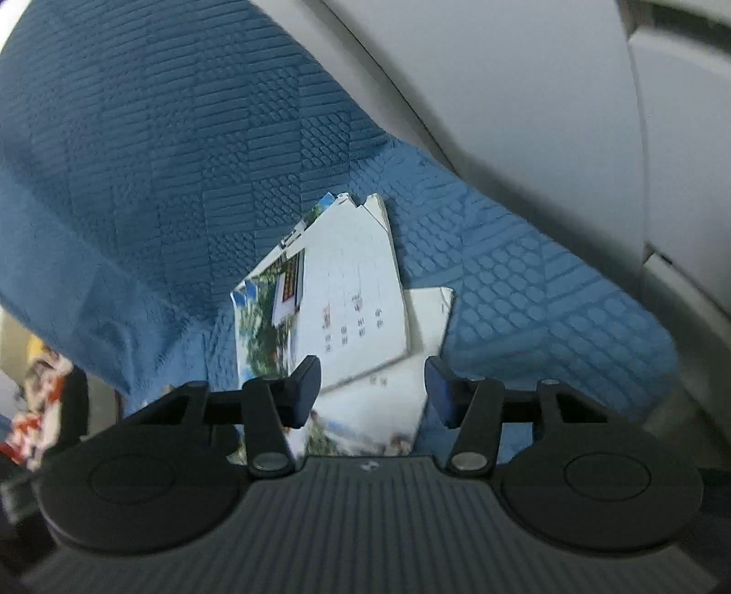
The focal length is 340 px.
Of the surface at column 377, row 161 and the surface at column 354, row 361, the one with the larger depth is the surface at column 377, row 161.
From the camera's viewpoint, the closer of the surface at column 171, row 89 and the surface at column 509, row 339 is the surface at column 509, row 339.
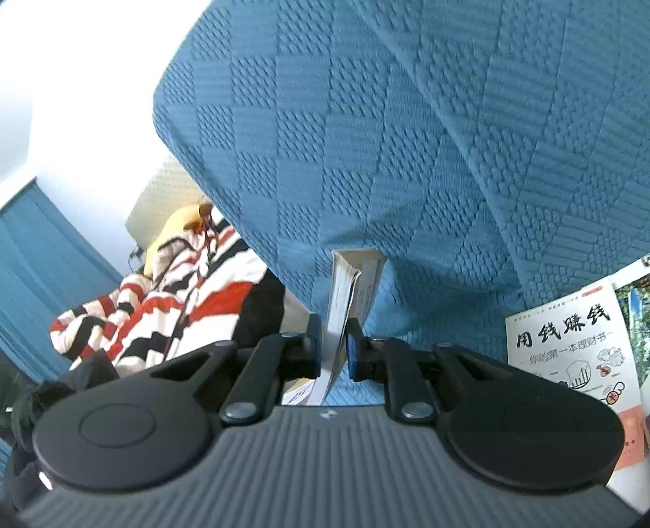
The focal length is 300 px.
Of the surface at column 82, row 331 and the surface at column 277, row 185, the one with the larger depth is the surface at column 82, row 331.
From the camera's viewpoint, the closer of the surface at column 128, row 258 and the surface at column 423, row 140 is the surface at column 423, row 140.
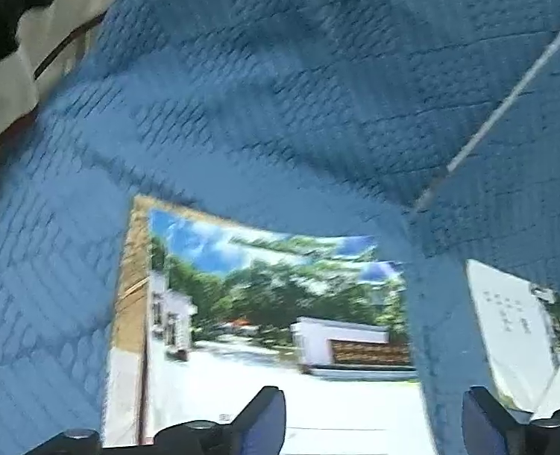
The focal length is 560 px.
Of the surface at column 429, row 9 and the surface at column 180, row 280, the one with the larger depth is the surface at column 429, row 9.
